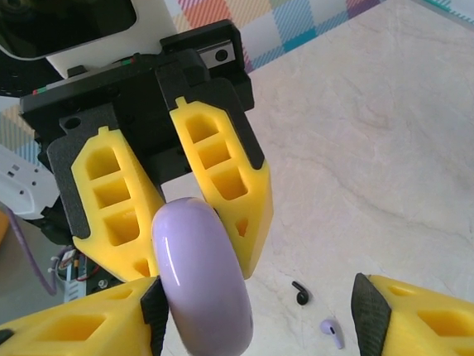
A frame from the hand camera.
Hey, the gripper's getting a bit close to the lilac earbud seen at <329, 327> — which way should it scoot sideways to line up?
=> right
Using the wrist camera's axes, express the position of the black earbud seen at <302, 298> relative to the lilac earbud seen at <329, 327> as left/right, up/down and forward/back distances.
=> left: 2.7 cm, up: 2.2 cm, forward: 3.0 cm
